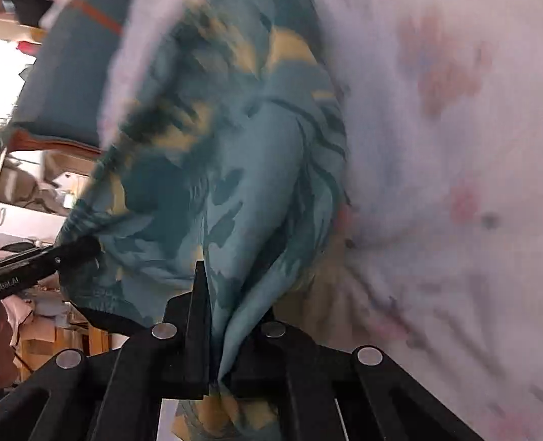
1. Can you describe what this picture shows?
A black gripper is holding a bunched teal cloth with yellowish patches over a pale, floral-looking sheet, with a cluttered area blurred at the left.
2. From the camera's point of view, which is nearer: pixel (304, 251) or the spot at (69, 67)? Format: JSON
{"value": "pixel (304, 251)"}
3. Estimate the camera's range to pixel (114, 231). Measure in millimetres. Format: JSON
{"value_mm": 220}
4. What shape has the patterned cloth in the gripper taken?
It is bunched into a long, uneven fold that narrows toward the gripper.
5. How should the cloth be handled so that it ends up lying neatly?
Keep a gentle grip on its edge and pull it slowly so that it spreads out without snagging or dragging the sheet beneath.
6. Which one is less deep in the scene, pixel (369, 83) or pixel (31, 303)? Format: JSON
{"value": "pixel (369, 83)"}
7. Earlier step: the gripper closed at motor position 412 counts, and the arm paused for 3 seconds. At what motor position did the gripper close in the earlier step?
The gripper closed at motor position 412 counts.
